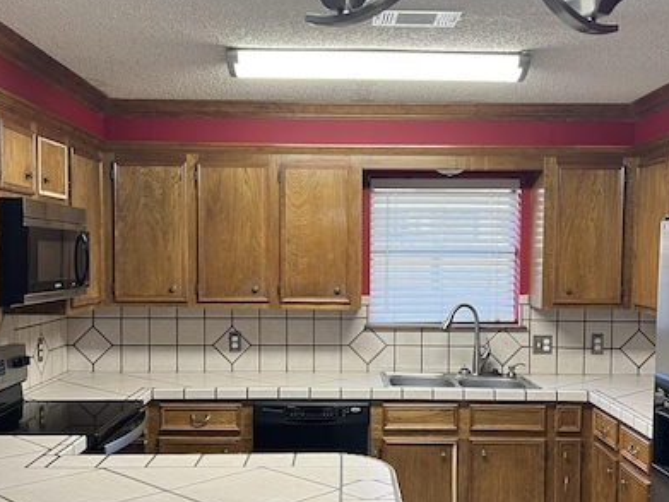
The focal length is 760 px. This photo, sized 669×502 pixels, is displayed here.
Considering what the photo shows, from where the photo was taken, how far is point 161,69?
340cm

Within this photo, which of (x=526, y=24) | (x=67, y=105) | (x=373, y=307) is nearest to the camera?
(x=526, y=24)

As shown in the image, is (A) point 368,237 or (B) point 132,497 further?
(A) point 368,237

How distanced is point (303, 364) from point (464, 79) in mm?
1886

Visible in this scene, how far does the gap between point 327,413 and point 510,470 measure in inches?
37.9

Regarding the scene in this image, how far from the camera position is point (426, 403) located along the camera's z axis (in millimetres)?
3724

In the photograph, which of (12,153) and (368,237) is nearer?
(12,153)

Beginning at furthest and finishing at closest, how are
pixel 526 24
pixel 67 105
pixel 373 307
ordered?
pixel 373 307 → pixel 67 105 → pixel 526 24

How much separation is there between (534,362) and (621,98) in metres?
1.52

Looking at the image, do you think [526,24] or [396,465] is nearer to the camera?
[526,24]

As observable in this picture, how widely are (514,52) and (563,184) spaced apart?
4.02 ft

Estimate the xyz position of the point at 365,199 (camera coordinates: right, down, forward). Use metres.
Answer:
(0.18, -0.29, 4.42)

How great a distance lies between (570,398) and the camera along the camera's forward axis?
370 cm

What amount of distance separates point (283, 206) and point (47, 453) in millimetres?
1894

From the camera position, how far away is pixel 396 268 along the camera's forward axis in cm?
444

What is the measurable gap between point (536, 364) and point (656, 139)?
4.58ft

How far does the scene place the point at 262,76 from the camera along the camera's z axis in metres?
3.23

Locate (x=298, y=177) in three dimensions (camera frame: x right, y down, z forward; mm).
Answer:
(-187, -385, 4036)

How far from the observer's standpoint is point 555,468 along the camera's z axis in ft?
12.1

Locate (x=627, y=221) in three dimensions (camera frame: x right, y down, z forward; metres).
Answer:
(1.56, -0.15, 4.00)

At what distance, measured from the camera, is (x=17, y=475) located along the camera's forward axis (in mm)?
2225

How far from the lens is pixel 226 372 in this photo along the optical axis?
14.0 ft

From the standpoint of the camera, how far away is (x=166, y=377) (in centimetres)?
408
